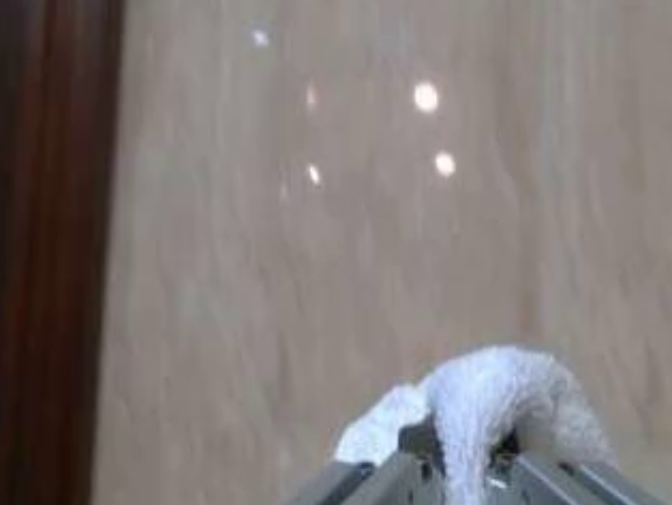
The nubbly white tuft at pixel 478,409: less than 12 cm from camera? no
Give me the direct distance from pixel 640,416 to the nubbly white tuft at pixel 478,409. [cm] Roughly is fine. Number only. 20
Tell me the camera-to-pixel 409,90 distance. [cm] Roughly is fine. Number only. 38
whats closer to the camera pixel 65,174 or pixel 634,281 pixel 634,281
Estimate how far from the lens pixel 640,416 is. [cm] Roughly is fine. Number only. 34
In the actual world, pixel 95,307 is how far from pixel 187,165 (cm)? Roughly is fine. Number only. 8
